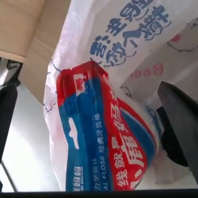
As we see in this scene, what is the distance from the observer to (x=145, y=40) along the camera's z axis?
0.224 metres

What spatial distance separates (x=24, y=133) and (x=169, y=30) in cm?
172.9

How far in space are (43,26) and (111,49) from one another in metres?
0.323

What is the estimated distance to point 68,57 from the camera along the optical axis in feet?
0.581

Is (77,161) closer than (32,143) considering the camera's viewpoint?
Yes

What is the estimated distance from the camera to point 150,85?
0.934ft

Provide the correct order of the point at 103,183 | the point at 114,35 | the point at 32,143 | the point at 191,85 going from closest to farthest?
the point at 103,183 < the point at 114,35 < the point at 191,85 < the point at 32,143

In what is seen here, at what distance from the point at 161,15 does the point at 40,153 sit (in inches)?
62.27

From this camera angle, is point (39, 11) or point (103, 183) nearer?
point (103, 183)

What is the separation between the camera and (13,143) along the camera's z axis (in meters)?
1.794

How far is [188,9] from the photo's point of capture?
0.208 metres

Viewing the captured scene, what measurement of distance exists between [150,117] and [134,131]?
59 millimetres

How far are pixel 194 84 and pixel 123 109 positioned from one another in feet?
0.344

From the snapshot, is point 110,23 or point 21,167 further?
point 21,167

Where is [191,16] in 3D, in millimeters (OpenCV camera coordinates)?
(105, -95, 223)

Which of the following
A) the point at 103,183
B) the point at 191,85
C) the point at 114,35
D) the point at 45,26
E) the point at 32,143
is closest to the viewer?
the point at 103,183

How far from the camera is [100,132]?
0.172 meters

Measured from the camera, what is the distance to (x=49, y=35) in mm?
440

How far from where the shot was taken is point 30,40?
1.639ft

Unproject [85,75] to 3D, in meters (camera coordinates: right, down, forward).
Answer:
(-0.014, -0.025, 0.184)

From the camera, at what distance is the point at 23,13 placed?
1.454ft

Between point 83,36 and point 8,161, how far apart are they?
205.5 centimetres

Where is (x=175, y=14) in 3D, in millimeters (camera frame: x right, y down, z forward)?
(81, -91, 206)
